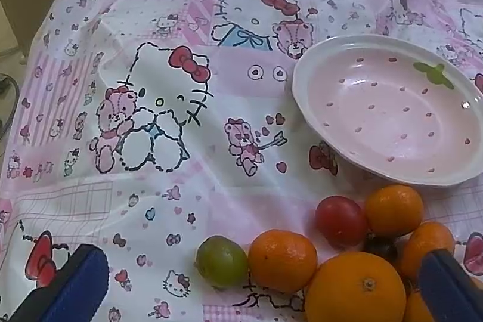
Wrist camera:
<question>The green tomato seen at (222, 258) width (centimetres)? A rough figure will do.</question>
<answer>Maybe 3cm.</answer>
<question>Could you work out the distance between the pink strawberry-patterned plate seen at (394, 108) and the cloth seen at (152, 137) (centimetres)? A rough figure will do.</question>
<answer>My estimate is 23cm.</answer>
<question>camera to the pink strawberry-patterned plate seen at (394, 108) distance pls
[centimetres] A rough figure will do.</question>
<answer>34cm from the camera.</answer>
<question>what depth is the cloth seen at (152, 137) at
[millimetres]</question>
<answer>Depth: 270mm.</answer>
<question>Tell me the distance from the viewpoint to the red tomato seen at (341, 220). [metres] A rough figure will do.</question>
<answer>About 0.24m from the camera.</answer>
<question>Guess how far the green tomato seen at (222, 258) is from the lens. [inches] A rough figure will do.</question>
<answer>The camera is 8in from the green tomato seen at (222, 258).</answer>
